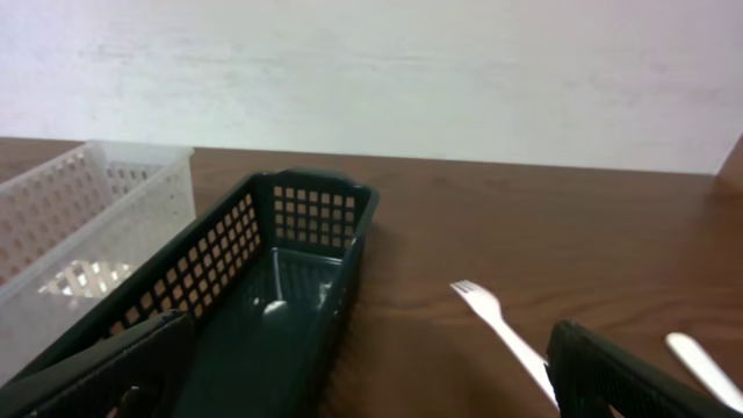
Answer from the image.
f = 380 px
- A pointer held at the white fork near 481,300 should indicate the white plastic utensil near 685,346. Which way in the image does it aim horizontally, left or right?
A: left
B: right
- B
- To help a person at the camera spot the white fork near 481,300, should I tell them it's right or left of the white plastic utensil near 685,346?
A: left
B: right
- A
